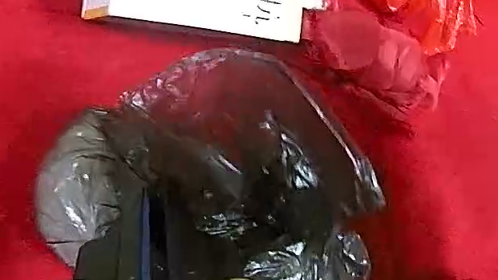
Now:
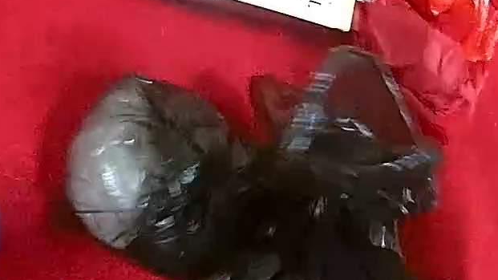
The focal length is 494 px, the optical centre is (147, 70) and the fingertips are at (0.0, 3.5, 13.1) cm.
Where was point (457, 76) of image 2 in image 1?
[416, 71]
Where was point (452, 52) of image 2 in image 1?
[408, 49]
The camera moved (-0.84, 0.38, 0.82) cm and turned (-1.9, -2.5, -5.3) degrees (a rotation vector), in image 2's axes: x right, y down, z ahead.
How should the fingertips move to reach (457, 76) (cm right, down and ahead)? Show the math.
In image 1: (416, 71)
Lens distortion: too large to triangulate
Estimated depth ~ 21.6 cm
Right of the camera ~ 15.8 cm
Down from the camera ~ 0.3 cm
Offset = (right, down, depth) - fingertips = (15.8, 0.3, 21.6) - (0.0, 3.5, 13.1) = (15.8, -3.2, 8.5) cm
Between the fingers? no
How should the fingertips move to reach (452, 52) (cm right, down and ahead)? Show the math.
In image 1: (408, 49)
Lens distortion: too large to triangulate
Estimated depth ~ 21.7 cm
Right of the camera ~ 15.6 cm
Down from the camera ~ -0.9 cm
Offset = (right, down, depth) - fingertips = (15.6, -0.9, 21.7) - (0.0, 3.5, 13.1) = (15.6, -4.4, 8.6) cm
Between the fingers? no
